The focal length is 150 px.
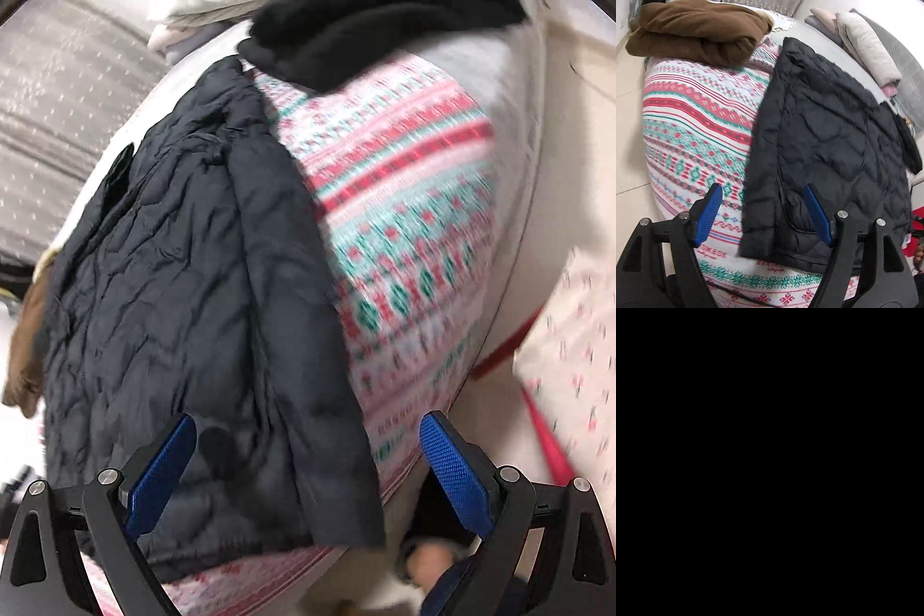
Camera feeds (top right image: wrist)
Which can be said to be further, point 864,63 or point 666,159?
point 864,63

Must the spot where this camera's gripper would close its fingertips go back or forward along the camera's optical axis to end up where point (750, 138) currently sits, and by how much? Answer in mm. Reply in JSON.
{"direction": "forward", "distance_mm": 58}

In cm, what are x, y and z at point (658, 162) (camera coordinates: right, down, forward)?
(-12.7, 1.1, 13.0)

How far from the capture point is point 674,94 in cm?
15.6

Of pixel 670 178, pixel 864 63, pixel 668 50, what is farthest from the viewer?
pixel 864 63

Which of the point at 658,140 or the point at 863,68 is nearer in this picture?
the point at 658,140

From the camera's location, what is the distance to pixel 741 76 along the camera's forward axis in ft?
0.784

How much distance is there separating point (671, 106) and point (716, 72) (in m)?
0.110

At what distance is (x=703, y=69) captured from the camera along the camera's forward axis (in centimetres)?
20.0

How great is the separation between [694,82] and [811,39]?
0.905 m

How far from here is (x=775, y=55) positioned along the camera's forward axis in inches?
12.14

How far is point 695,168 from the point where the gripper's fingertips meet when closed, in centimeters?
7.3

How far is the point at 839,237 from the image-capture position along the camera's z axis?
57 millimetres

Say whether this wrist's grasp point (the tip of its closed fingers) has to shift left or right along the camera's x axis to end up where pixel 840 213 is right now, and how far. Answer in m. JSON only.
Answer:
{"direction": "right", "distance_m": 0.048}

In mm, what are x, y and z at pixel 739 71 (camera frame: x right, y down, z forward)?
(-57, -158, 243)

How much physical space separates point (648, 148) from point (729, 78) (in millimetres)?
171

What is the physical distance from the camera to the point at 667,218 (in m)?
0.119

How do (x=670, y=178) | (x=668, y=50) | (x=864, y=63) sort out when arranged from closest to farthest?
1. (x=670, y=178)
2. (x=668, y=50)
3. (x=864, y=63)

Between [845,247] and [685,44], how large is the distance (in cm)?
32.6

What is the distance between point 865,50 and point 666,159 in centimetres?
177.6

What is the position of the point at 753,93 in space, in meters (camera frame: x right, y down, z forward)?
(-0.028, -0.102, 0.231)

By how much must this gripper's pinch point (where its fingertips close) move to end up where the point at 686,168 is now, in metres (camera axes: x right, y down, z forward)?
(-0.080, -0.018, 0.003)

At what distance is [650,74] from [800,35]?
863 mm

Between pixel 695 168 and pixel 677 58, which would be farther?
pixel 677 58

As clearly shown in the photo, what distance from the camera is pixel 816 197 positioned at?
0.091 metres

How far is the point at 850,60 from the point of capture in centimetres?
95.0

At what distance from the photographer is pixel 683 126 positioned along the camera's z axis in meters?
0.146
